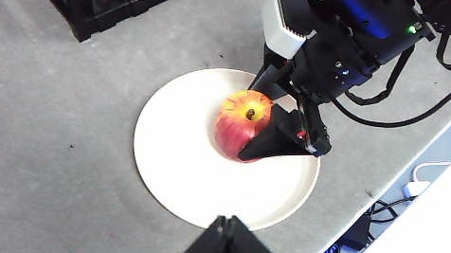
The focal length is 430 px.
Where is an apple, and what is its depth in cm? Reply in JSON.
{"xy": [243, 116], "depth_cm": 43.7}
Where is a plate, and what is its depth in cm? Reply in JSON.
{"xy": [197, 184], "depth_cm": 45.1}
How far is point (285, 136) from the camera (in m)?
0.42
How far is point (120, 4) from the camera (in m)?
0.55
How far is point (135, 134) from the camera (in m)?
0.46
